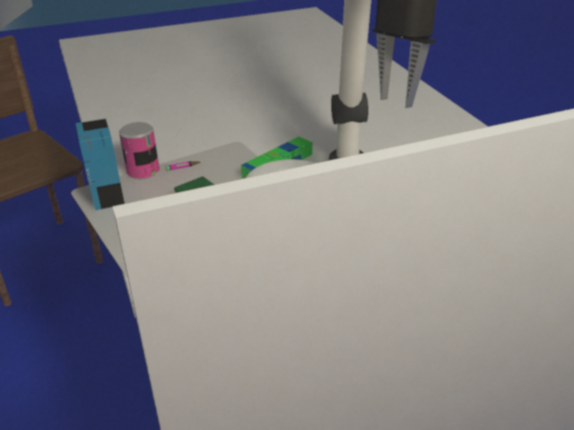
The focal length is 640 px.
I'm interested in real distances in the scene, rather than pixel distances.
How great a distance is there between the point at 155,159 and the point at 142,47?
854mm

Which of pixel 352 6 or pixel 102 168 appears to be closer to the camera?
pixel 352 6

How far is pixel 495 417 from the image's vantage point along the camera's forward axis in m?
1.068

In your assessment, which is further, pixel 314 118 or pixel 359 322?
pixel 314 118

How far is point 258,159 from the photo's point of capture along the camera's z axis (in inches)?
56.54

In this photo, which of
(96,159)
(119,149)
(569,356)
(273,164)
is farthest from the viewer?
(119,149)

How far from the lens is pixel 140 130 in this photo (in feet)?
4.606

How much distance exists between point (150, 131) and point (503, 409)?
0.904m

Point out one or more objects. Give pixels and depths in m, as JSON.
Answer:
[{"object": "box", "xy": [100, 163], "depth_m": 1.293}, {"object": "can", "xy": [139, 150], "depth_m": 1.400}]

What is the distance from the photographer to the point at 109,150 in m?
1.285

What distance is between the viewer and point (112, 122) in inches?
66.53

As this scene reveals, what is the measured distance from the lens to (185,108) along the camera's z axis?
1.750 m

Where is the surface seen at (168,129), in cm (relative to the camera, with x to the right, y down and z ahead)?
(-30.4, -22.0, 164.9)

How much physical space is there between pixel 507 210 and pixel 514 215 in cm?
1.7

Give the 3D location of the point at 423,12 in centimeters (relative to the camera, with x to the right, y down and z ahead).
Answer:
(19.5, -28.9, 90.2)

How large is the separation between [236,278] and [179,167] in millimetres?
823

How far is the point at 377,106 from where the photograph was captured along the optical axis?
174.1 cm

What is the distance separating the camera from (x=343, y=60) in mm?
1283
